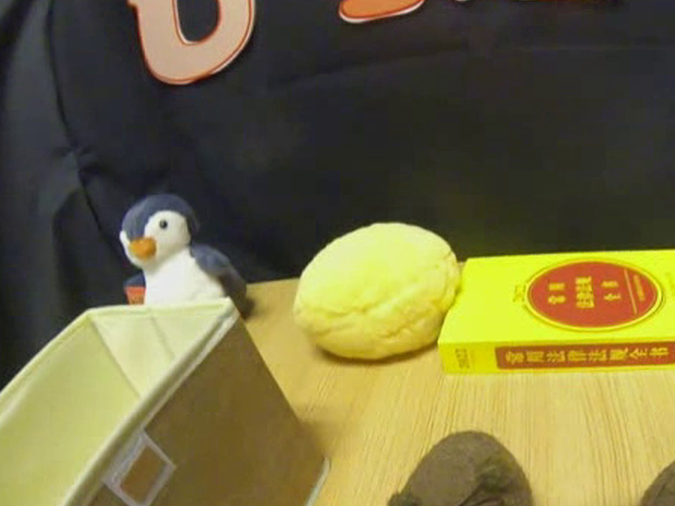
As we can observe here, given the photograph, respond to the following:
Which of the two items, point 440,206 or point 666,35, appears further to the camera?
point 440,206

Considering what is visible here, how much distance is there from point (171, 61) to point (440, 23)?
1.523ft

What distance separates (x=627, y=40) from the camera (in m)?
0.488

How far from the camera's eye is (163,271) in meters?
0.595

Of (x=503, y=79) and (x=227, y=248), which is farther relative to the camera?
(x=227, y=248)

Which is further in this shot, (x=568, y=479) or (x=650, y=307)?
(x=650, y=307)

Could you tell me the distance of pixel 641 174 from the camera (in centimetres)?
54.9

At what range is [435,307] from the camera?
44.7cm

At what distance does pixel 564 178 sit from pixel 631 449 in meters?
0.435

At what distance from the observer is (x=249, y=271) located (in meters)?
0.895

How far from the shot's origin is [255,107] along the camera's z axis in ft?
2.438

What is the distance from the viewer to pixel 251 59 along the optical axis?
0.706 metres

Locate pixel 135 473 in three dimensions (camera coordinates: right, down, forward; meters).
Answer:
(-0.108, 0.109, 0.205)

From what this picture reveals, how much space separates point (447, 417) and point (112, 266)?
0.874m

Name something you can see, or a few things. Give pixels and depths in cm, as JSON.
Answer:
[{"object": "yellow bun-shaped cushion", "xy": [378, 290], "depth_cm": 43.8}, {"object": "yellow book", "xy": [585, 310], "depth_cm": 39.7}, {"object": "penguin plush", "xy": [169, 253], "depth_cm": 59.4}, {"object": "tan fabric storage box", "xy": [147, 479], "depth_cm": 21.1}]

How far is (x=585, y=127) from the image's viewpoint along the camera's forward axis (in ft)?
1.830

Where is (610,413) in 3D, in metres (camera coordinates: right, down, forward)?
(0.202, 0.137, 0.312)
